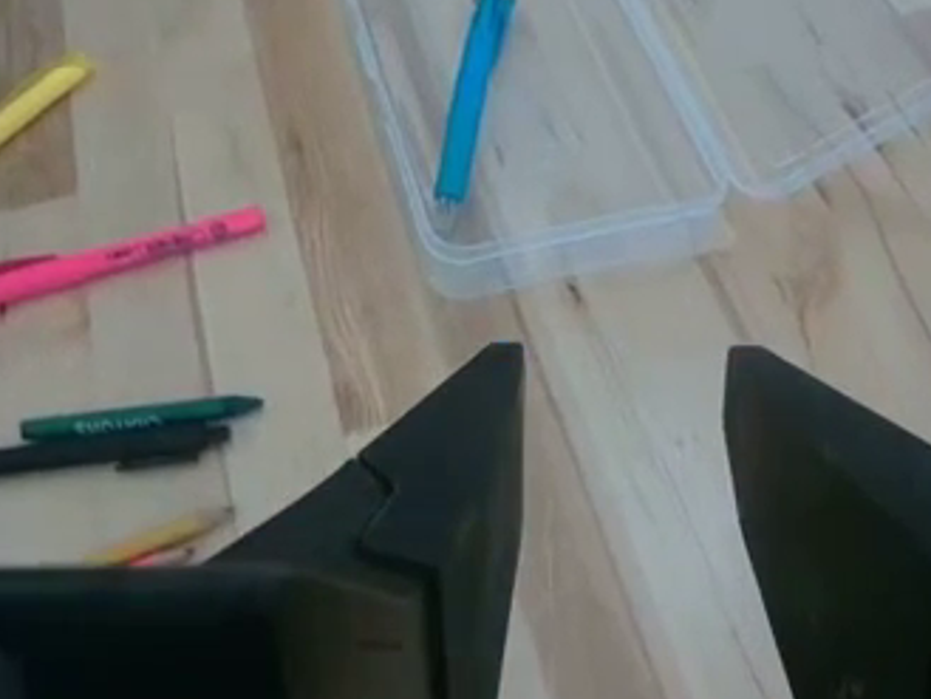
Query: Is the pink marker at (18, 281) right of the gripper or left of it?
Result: Left.
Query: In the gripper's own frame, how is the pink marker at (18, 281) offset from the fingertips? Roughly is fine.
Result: 9 inches left, 4 inches down, 10 inches forward.
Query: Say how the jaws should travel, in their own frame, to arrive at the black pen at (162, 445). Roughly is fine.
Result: 6 inches left, 5 inches down, 8 inches forward.
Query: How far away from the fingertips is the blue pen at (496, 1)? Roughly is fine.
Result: 14 inches.
